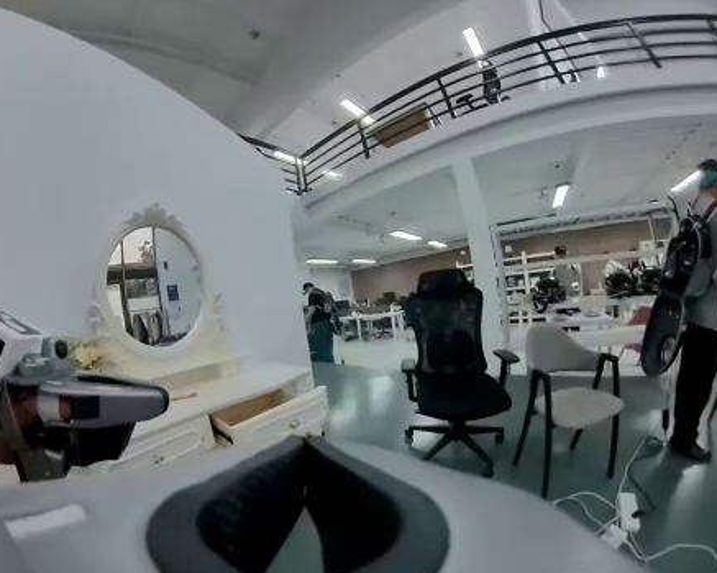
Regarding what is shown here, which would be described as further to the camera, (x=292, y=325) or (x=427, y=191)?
(x=427, y=191)

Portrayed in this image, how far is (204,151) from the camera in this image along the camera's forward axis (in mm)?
1193

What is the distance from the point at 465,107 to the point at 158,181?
3544 mm

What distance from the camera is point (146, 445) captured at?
1.492 ft

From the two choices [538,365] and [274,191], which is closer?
[538,365]

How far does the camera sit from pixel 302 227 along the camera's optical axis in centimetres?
420.6

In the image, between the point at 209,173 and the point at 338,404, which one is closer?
the point at 209,173

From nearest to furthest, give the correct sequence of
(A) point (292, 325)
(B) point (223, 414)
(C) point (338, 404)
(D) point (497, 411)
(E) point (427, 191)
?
1. (B) point (223, 414)
2. (D) point (497, 411)
3. (A) point (292, 325)
4. (C) point (338, 404)
5. (E) point (427, 191)

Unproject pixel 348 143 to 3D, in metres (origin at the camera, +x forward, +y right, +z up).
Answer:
(3.940, -0.099, 2.395)

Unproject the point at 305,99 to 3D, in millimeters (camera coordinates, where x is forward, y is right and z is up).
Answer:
(4180, -860, 3638)

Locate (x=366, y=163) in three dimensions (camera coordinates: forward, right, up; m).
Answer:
(3.323, 0.150, 1.696)

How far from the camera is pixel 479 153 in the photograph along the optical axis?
8.408 ft

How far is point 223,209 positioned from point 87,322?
924mm

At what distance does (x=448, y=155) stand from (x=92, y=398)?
10.997ft

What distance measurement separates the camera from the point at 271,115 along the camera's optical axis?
454.1cm

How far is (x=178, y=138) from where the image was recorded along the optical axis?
1060mm

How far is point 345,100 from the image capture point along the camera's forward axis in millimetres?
5171

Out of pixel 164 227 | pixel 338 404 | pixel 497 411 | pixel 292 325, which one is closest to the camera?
pixel 164 227

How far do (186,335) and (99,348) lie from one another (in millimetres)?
415

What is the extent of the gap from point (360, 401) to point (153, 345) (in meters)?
2.161

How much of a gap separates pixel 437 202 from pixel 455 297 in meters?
2.899

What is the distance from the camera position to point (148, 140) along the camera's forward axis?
91.8 centimetres

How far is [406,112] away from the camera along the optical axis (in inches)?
130.02
